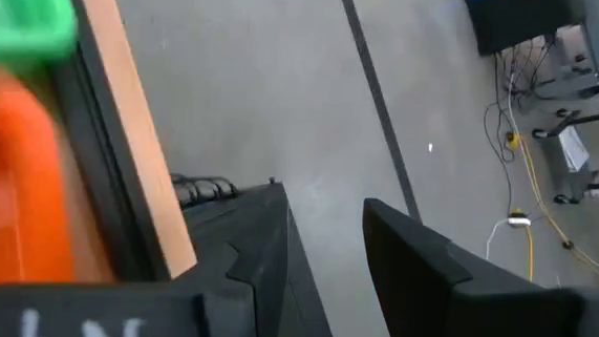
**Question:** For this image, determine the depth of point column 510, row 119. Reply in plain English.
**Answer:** The camera is 2.23m from point column 510, row 119.

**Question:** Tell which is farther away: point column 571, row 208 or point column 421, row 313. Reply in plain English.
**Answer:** The farther one is point column 571, row 208.

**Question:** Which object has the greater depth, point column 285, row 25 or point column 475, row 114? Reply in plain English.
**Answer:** Point column 475, row 114 is further away.

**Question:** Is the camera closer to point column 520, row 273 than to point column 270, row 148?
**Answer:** nope

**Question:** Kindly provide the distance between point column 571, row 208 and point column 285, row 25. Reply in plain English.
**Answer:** ~2.62m

